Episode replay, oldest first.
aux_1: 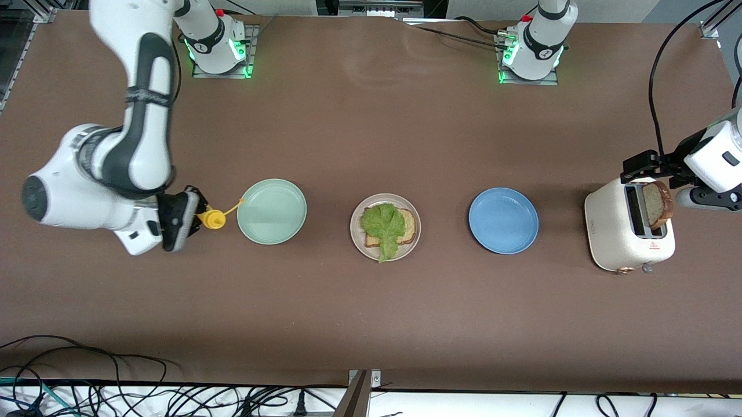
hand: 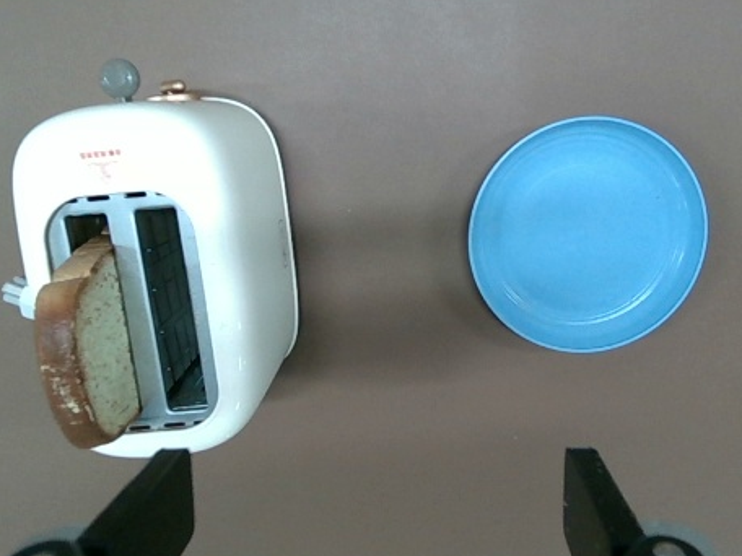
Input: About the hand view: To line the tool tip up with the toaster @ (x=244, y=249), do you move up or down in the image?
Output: up
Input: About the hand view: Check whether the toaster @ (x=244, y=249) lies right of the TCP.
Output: no
